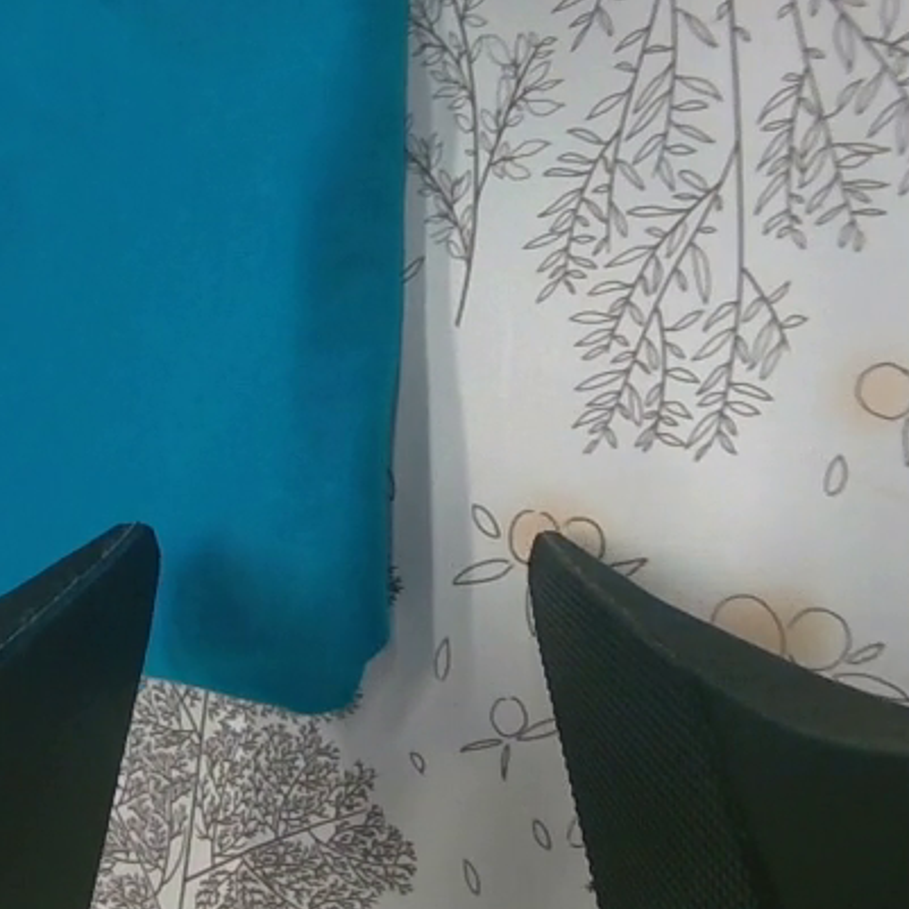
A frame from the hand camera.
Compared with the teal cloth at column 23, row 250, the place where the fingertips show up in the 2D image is lower.
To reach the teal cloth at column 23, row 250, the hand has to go left.
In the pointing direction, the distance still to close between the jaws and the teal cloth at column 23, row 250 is 7 cm.
